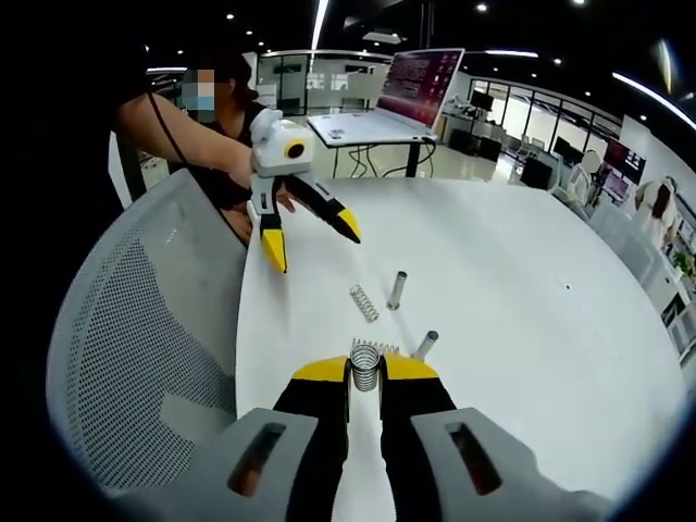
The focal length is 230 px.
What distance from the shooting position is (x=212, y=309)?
247 mm

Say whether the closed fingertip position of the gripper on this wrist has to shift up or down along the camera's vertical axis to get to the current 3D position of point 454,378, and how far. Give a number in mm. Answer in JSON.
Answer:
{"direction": "down", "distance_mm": 72}

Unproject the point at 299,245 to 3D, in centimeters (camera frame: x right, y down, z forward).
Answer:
(-9.6, -2.3, 37.8)

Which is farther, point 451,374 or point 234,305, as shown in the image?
point 234,305

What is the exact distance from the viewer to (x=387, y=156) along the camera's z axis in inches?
126.52

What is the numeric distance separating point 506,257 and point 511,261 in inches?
0.60

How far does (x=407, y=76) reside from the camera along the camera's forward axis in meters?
0.51

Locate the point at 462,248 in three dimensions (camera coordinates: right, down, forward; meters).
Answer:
(0.197, -0.020, 0.400)

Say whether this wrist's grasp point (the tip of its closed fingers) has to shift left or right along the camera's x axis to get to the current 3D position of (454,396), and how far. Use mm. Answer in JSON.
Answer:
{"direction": "right", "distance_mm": 99}

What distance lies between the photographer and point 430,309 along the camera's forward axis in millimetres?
290

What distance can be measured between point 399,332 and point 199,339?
0.24m

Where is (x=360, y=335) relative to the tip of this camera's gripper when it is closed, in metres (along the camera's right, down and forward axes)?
(0.000, 0.027, 0.132)

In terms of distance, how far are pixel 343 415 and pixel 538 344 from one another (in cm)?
32.9

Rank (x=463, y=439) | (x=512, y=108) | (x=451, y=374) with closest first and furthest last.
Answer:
(x=463, y=439) → (x=451, y=374) → (x=512, y=108)

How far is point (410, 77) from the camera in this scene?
49.2 centimetres

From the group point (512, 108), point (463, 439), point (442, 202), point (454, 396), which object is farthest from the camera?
point (512, 108)

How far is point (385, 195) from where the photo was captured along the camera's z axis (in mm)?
546

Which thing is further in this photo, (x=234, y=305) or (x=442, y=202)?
(x=442, y=202)

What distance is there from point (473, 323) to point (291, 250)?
295 mm

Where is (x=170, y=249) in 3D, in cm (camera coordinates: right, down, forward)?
(-21.8, -1.1, 20.4)

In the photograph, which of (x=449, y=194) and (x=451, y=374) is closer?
(x=451, y=374)

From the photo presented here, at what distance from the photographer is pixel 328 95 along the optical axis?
4440 mm

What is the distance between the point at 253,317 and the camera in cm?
26.4

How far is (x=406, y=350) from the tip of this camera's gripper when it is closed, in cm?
13.6

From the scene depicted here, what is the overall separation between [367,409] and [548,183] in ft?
16.24

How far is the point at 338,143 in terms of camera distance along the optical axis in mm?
420

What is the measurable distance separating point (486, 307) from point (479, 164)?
15.083 ft
